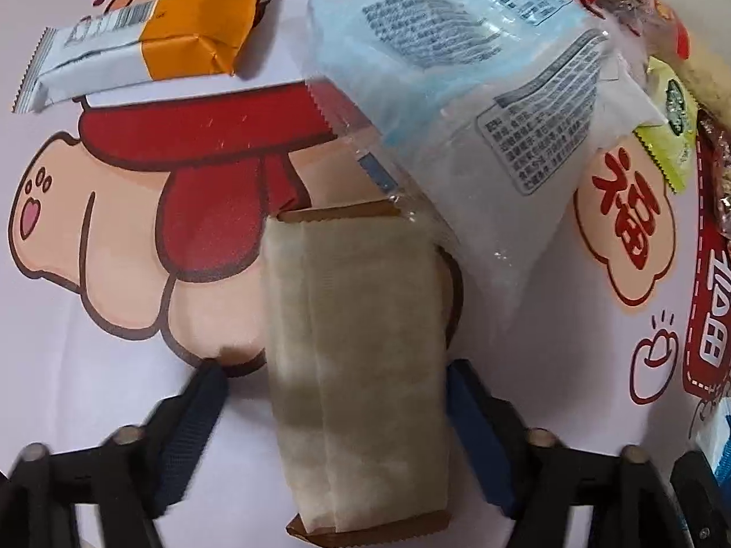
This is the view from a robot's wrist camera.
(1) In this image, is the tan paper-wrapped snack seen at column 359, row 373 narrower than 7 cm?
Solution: Yes
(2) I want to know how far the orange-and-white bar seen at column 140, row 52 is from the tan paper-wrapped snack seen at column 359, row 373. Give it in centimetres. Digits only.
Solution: 14.3
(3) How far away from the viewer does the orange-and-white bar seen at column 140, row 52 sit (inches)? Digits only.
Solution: 4.2
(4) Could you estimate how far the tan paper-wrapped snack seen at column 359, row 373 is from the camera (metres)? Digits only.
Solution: 0.104
